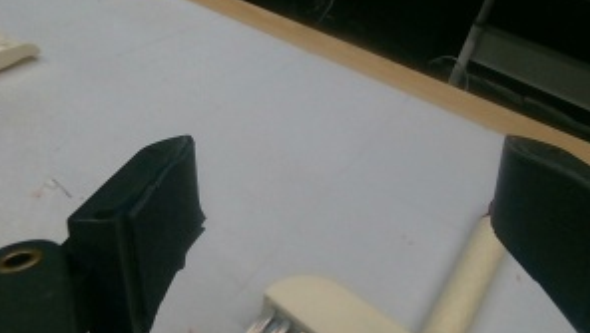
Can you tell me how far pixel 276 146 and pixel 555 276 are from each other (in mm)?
267

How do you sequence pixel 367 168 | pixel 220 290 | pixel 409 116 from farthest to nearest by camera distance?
pixel 409 116 > pixel 367 168 > pixel 220 290

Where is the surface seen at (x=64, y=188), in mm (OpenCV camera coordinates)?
(-142, 13, 273)

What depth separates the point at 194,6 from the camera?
1.672 ft

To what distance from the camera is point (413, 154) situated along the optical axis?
0.357 metres

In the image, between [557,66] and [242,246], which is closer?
[242,246]

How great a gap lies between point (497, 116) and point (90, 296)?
1.550 ft

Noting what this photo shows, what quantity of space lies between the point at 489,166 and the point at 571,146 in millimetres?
143

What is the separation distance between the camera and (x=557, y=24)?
141.0 centimetres

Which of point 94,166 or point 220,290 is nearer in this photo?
point 220,290

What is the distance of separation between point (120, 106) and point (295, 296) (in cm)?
22.0

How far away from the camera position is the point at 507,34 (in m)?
1.508

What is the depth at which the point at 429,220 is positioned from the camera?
302mm

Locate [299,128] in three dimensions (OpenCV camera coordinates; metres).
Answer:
(0.004, -0.032, 0.359)

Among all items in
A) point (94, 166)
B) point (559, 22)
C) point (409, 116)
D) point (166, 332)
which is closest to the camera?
point (166, 332)

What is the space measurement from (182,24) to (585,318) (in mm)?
470

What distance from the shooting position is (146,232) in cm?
7.4

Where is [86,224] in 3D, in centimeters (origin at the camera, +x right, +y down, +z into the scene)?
(-3.1, 0.9, 6.7)

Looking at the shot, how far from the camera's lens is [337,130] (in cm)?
36.6

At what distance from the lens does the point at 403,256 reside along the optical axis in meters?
0.274

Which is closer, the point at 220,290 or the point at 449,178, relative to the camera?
the point at 220,290

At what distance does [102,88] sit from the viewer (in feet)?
1.174

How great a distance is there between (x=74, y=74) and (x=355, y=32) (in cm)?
176.2
